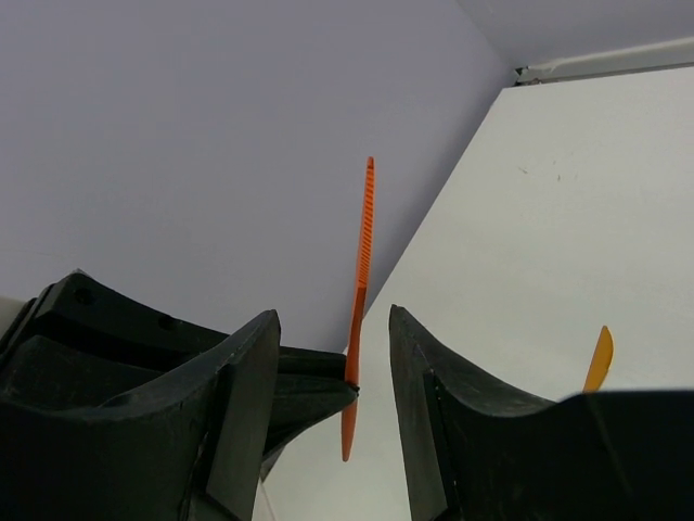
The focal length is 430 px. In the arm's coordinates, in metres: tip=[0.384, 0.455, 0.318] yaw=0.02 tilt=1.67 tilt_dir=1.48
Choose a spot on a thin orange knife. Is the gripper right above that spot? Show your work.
Thin orange knife: at (603, 353)
Spot straight below the gripper: (663, 513)
Offset right in the image: about 0.017 m (as if seen from straight overhead; perspective puts the point's pixel left of the landing spot)
Offset up in the image: about 0.115 m
Image right, in the arm's axes = (cos(yaw), sin(yaw)) = (cos(0.02), sin(0.02)) = (1.000, 0.020)
Image up, in the arm's axes = (-sin(yaw), cos(yaw)) = (-0.020, 1.000)
Move = offset right * image right + offset up * image up = 0.017 * (1.000, 0.020) + 0.115 * (-0.020, 1.000) = (0.015, 0.115) m
New position = tip + move = (0.384, 0.455) + (0.015, 0.115) = (0.399, 0.570) m
Length of the move = sqrt(0.015^2 + 0.115^2) = 0.116 m
Lined up (within 0.02 m)? 0.116 >= 0.02, so no
